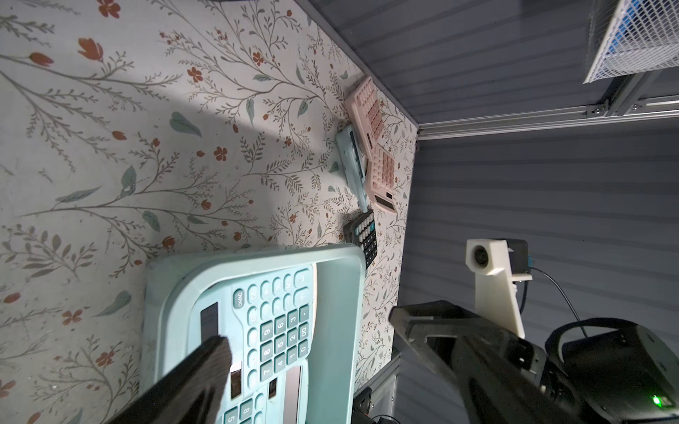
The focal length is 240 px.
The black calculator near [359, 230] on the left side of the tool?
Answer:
nope
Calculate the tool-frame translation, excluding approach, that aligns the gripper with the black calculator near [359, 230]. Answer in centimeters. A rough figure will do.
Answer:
4 to the right, then 17 down
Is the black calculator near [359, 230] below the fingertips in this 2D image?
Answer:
nope
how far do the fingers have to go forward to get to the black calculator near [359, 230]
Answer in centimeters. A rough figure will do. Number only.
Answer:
37
